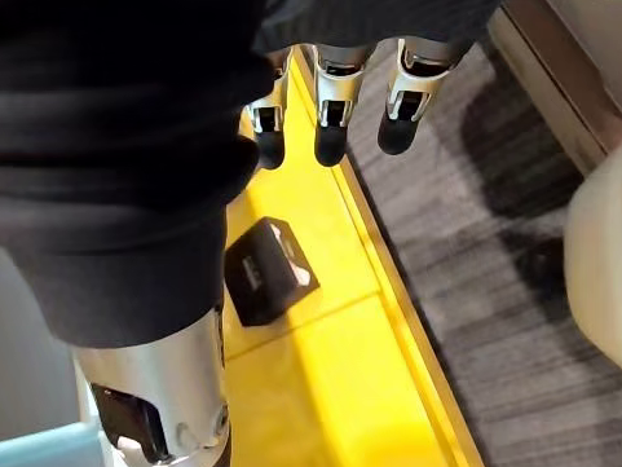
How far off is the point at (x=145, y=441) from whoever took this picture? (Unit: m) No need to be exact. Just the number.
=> 0.06
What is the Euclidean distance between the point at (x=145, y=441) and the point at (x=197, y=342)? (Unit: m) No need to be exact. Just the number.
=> 0.02
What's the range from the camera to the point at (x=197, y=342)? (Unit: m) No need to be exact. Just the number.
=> 0.06
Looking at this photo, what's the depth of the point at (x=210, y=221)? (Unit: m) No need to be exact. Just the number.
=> 0.06
